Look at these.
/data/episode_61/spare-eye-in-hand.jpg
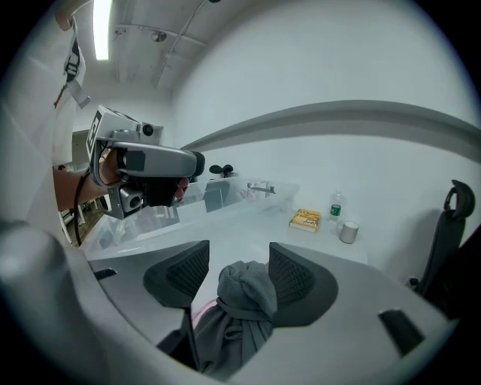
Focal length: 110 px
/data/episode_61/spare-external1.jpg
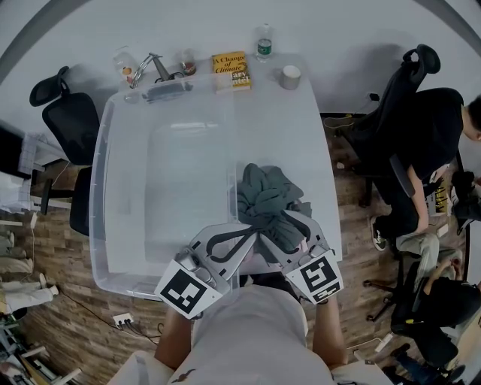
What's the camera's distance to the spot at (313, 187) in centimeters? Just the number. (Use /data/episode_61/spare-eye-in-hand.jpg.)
71.7
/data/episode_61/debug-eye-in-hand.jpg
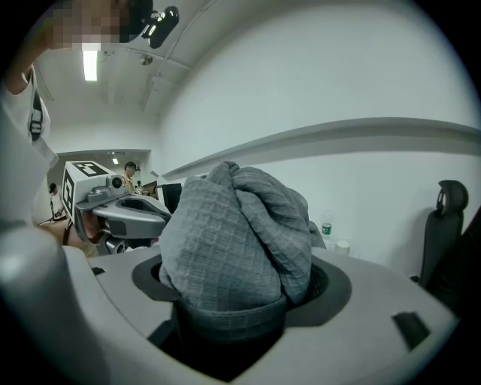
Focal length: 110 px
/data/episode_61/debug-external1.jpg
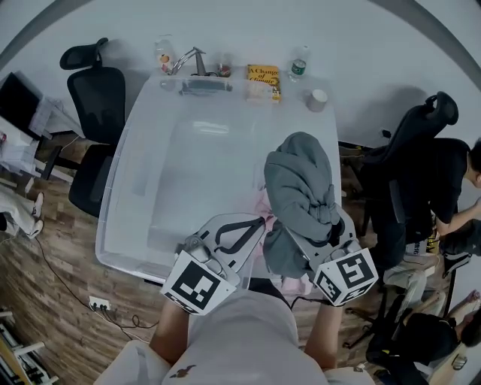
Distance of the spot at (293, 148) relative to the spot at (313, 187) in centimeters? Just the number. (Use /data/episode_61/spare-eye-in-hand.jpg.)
31.3
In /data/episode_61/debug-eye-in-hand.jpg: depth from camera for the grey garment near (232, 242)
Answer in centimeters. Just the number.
6.4
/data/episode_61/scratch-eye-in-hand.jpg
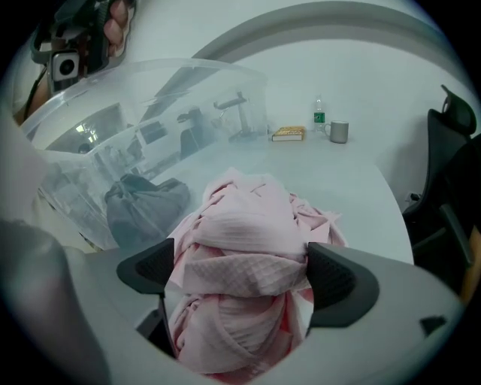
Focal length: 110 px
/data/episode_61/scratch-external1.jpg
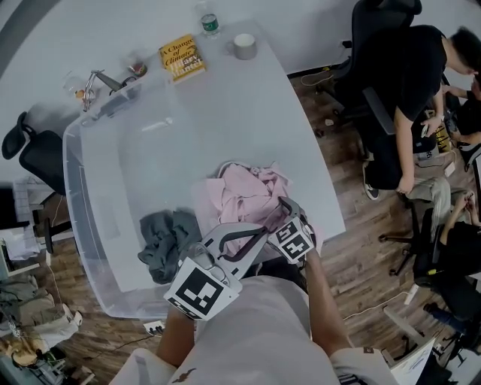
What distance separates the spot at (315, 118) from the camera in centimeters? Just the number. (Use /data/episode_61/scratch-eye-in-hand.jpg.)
51.6
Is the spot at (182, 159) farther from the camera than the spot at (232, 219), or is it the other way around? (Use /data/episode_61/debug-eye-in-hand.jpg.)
spot at (182, 159)
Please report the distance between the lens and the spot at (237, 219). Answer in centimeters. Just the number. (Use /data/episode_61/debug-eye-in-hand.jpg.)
7.0
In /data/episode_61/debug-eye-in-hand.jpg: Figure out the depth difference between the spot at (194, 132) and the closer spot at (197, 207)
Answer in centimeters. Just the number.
119.3
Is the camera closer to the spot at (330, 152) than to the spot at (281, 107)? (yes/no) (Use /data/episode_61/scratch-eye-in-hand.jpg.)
Yes.
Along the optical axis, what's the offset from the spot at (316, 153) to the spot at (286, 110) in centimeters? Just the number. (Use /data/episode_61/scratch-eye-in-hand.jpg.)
26.8
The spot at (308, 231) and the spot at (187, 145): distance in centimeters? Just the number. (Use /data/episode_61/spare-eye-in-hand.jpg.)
205.1
